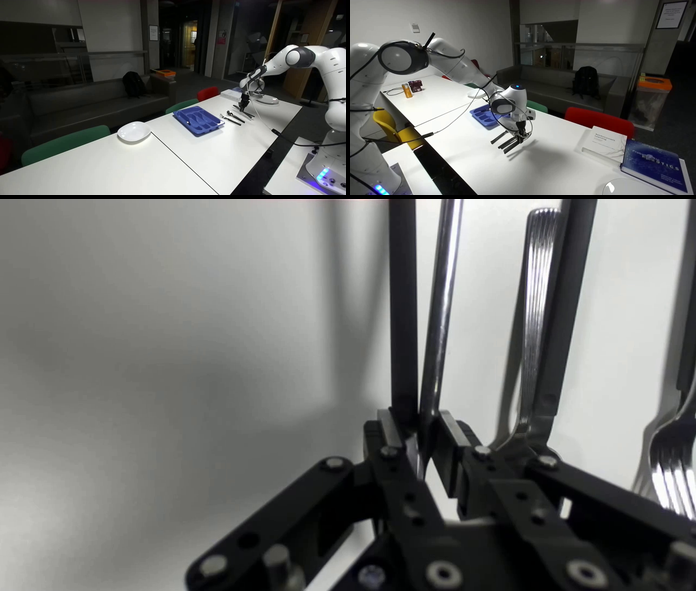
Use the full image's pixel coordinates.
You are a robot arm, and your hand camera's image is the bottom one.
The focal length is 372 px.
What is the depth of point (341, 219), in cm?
17.4
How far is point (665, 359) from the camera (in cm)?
20.9
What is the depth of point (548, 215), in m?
0.177
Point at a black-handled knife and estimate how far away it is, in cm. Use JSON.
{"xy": [403, 308], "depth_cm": 15.5}
